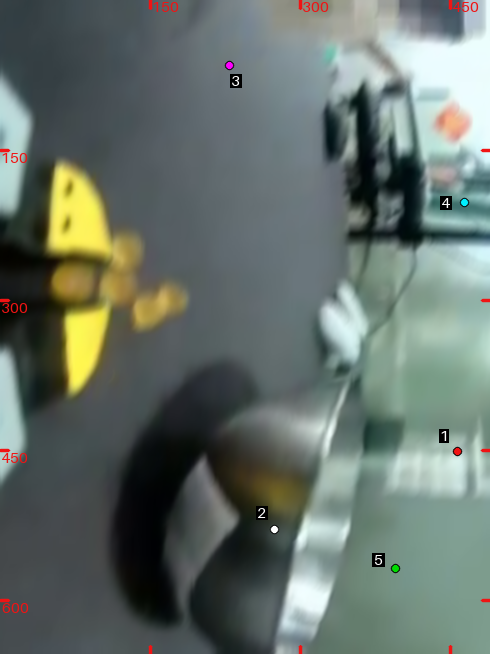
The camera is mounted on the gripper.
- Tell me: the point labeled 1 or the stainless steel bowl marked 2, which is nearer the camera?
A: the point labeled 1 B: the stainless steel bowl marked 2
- B
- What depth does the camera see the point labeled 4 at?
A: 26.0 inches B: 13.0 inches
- A
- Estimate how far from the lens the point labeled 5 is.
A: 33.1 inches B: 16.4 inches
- B
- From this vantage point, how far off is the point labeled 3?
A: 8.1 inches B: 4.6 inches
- A
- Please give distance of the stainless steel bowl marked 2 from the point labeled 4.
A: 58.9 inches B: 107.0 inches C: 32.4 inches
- C
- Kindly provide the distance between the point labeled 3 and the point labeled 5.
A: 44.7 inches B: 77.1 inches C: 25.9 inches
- C
